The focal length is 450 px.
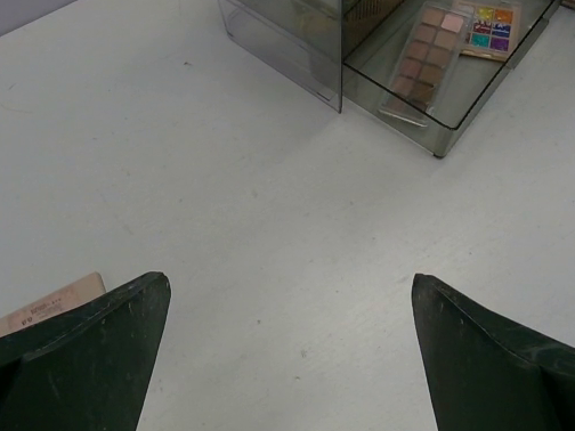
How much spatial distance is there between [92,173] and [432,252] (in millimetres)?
329

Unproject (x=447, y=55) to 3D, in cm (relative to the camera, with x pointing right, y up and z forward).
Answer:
(15.7, 15.7, 43.7)

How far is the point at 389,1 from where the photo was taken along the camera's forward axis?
40.1cm

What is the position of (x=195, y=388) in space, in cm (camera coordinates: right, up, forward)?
(-7.2, -13.6, 35.0)

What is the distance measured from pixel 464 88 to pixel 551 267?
0.193 metres

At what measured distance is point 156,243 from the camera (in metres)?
0.406

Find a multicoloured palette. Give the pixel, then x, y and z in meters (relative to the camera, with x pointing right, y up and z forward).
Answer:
[486,26], at (0.205, 0.194, 0.458)

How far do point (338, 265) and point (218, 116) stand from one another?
19.6cm

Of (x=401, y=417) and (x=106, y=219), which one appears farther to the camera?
(x=106, y=219)

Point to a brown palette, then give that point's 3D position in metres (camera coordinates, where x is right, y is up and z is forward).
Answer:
(427, 51), at (0.137, 0.160, 0.439)

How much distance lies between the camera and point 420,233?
1.263ft

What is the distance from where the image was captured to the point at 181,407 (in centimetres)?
34.5

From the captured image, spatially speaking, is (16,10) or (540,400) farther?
(16,10)

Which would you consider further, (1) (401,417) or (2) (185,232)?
(2) (185,232)

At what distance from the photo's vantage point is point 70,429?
0.091 metres

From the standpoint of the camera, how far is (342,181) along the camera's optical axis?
41.4 centimetres

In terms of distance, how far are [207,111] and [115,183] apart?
0.115 meters

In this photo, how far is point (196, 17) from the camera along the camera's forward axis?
1.700 feet

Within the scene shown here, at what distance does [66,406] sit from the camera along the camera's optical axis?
0.295 ft
